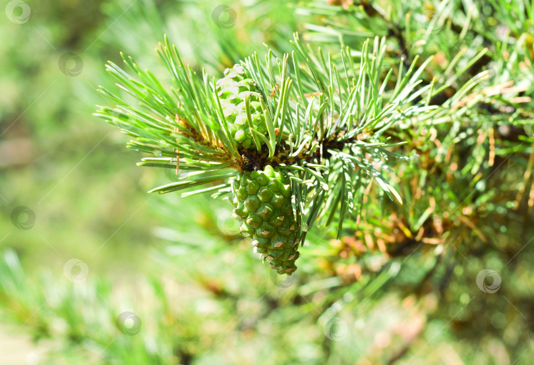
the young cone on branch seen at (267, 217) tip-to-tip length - 4 centimetres
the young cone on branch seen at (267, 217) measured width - 2 centimetres
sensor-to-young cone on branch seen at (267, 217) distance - 25 centimetres
